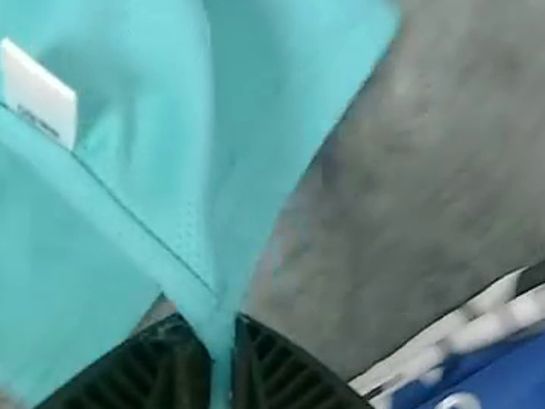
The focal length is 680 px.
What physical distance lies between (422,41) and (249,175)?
72mm

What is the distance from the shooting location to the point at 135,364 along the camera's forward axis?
112 mm

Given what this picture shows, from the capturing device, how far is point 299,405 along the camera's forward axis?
103 millimetres

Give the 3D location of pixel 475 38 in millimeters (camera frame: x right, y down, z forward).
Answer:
(66, -53, 224)

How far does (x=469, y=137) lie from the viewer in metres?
0.23

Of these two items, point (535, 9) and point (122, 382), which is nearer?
point (122, 382)

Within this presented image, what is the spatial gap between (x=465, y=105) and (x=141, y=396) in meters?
0.16

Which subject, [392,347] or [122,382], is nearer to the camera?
[122,382]

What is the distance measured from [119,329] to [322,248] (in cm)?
7.1

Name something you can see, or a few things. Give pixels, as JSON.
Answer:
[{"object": "small white label", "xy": [40, 96]}]

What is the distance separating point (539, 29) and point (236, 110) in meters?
0.11

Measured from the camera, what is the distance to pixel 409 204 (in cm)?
23.0

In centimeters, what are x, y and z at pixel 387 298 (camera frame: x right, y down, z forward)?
(4.0, 3.3, 23.7)

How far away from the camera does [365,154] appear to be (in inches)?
8.72

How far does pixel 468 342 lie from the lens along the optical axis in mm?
227

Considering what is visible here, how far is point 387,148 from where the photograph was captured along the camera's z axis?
0.22 m

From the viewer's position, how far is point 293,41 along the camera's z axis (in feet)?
0.63

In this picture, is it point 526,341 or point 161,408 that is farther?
point 526,341
